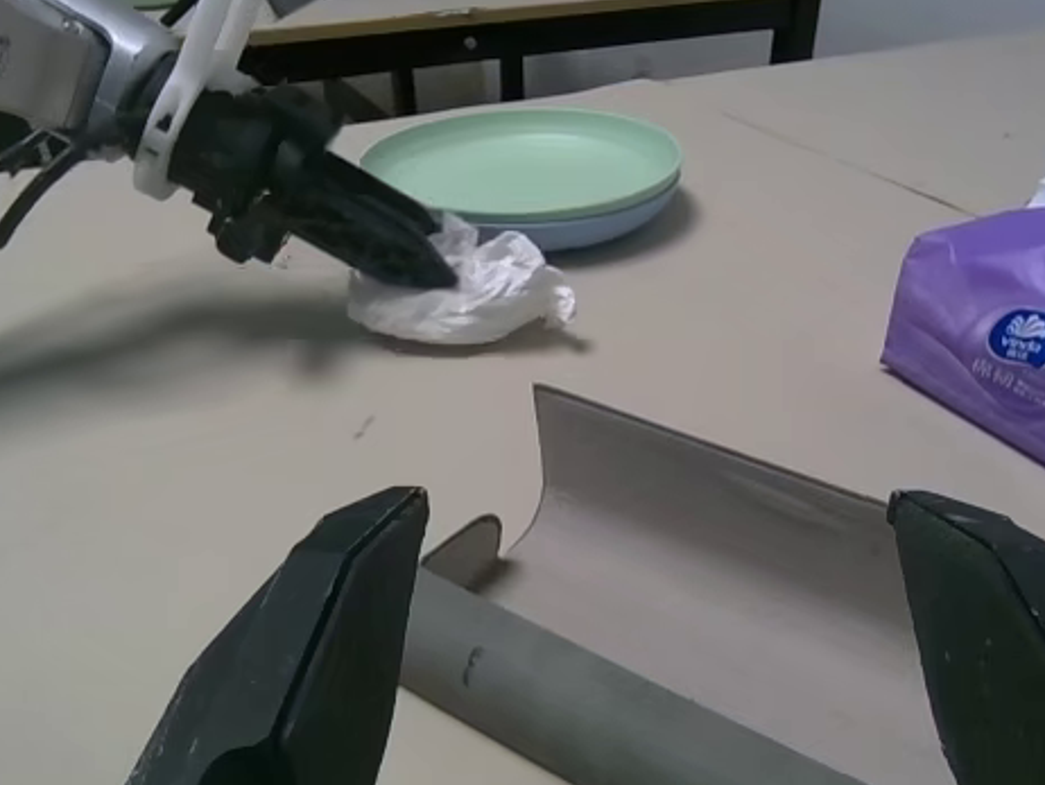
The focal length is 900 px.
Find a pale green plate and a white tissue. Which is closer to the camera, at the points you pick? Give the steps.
Pale green plate: pixel (514, 166), depth ≈ 56.8 cm
White tissue: pixel (503, 290), depth ≈ 37.8 cm
Comparison: 37.8 < 56.8
Closer: white tissue
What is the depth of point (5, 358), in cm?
38.3
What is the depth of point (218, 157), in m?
0.338
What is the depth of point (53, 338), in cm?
40.0
